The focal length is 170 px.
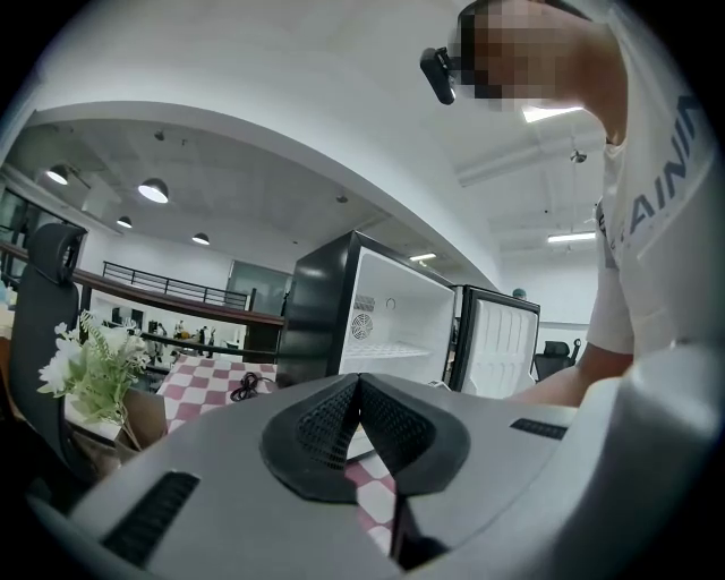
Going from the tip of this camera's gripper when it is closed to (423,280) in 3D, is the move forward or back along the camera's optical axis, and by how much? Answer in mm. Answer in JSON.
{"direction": "forward", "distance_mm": 288}

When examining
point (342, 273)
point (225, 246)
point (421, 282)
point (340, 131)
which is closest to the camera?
point (342, 273)

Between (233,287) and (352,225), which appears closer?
(352,225)

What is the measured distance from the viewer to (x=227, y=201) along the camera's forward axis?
2821 millimetres

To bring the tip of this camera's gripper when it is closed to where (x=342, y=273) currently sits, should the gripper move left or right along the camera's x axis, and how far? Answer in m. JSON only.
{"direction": "left", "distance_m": 0.032}

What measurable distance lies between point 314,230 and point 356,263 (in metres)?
4.114

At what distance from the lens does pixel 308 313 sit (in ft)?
1.142

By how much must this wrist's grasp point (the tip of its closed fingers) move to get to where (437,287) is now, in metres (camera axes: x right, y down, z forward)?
(0.210, -0.063, 0.332)

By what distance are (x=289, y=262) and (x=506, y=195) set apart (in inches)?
221.16

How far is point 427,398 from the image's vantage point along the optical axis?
2.78 inches

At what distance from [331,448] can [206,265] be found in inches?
239.35

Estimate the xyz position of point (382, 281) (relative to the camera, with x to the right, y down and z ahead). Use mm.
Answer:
(66, -25, 461)

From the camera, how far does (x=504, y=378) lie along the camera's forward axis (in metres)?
0.453

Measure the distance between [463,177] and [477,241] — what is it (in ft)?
3.709

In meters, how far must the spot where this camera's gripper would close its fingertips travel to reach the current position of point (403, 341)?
0.523

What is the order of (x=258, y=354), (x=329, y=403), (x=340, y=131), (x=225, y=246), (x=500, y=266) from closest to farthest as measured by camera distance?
(x=329, y=403) → (x=258, y=354) → (x=340, y=131) → (x=500, y=266) → (x=225, y=246)

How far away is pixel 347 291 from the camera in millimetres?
263

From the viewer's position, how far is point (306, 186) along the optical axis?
8.249ft

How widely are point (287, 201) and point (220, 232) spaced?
2.499 metres

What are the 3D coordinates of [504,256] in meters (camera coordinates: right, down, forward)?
(3.820, -0.886, 3.614)

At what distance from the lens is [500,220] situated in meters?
2.779

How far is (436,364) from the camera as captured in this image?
0.479 meters

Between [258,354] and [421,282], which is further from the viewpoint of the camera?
[258,354]

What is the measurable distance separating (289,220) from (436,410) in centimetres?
420.5

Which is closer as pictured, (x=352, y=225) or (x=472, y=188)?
(x=472, y=188)

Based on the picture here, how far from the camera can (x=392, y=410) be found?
0.245 ft

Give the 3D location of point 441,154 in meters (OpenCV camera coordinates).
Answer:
(1.213, -1.984, 1.959)
